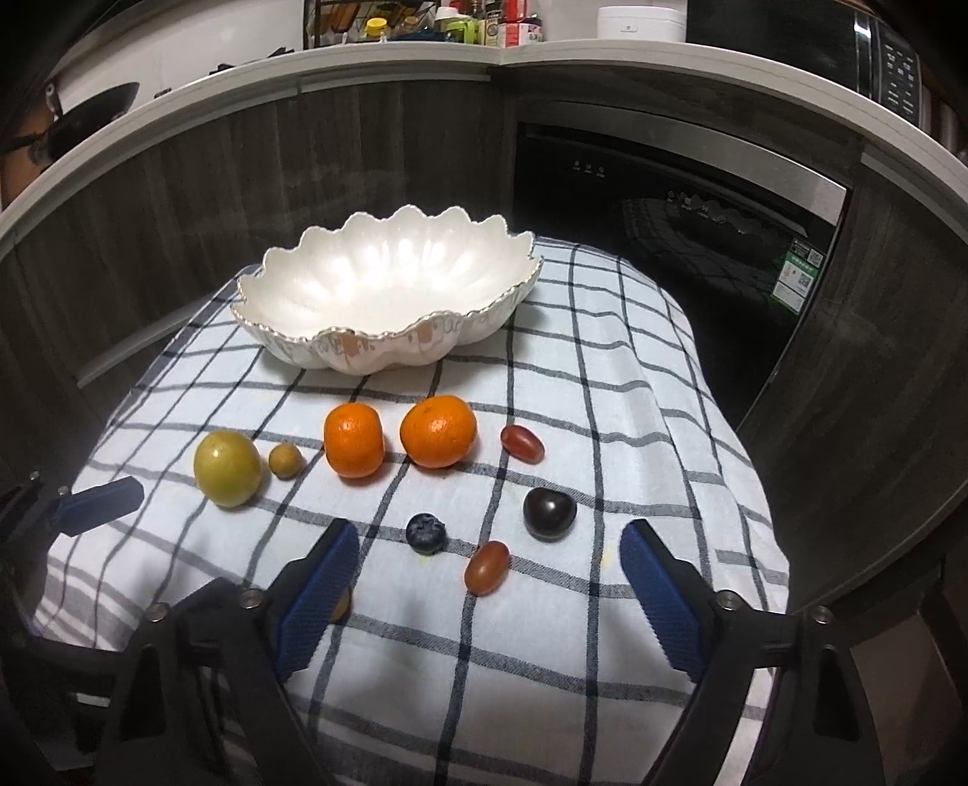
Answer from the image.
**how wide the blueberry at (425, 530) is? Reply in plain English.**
Maybe 0.9 inches.

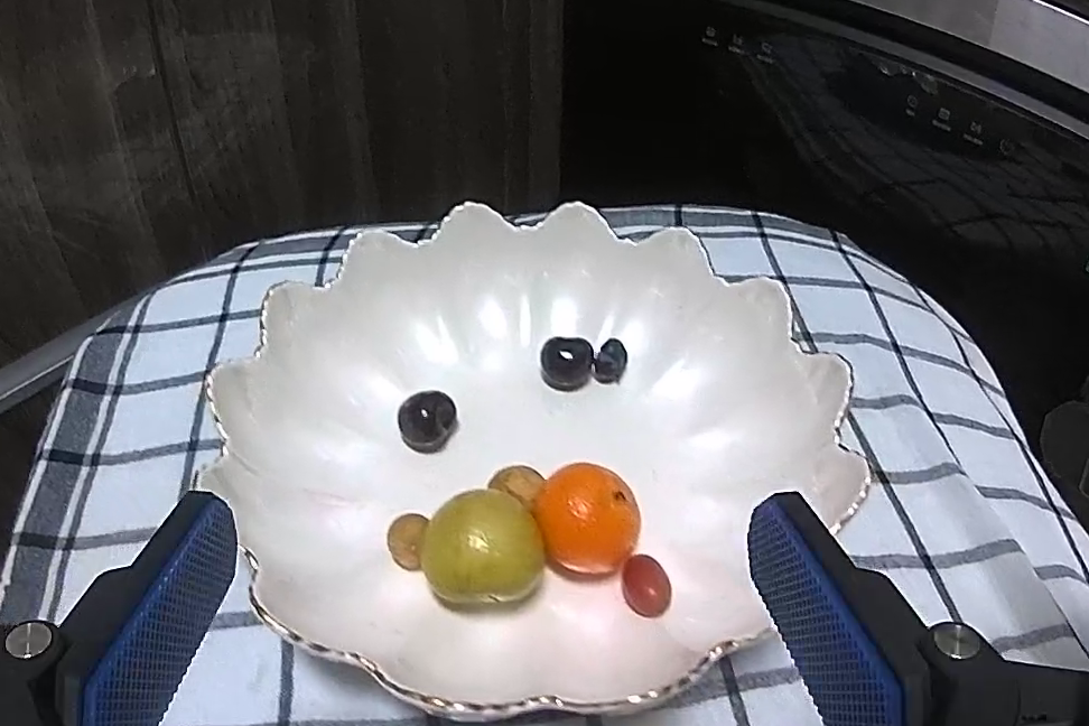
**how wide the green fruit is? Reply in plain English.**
Maybe 1.8 inches.

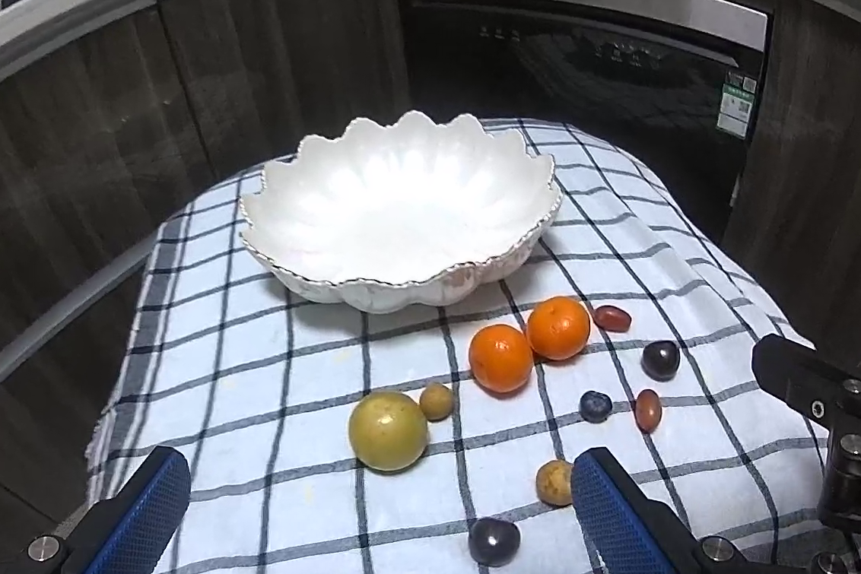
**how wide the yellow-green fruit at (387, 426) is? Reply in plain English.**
Maybe 1.8 inches.

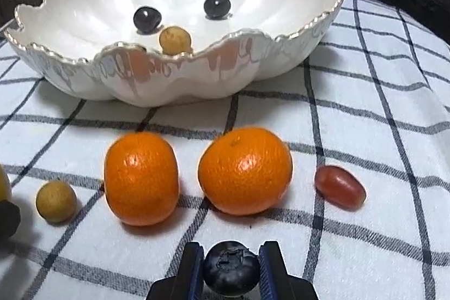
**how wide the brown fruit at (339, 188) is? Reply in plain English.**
Maybe 0.7 inches.

